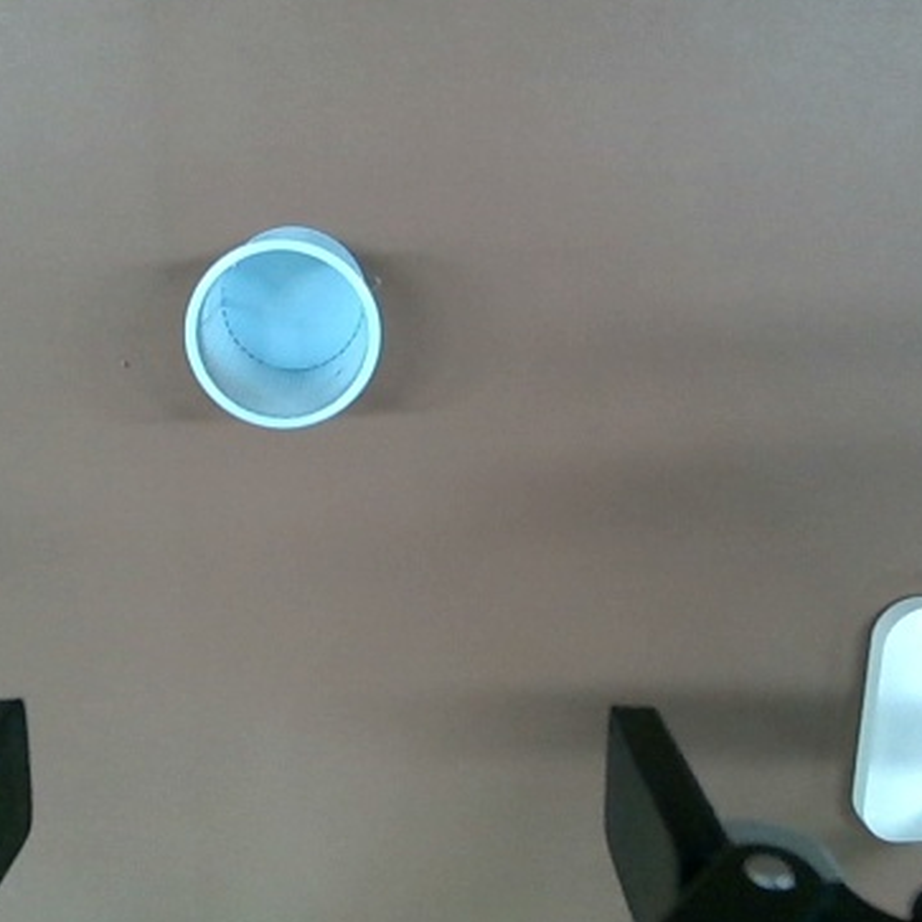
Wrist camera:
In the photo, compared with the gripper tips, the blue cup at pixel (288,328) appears higher.
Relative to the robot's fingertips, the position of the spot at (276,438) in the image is higher.
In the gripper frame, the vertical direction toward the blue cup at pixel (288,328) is up.
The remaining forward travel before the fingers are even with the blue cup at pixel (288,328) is 40 centimetres.
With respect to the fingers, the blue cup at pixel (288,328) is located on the left.
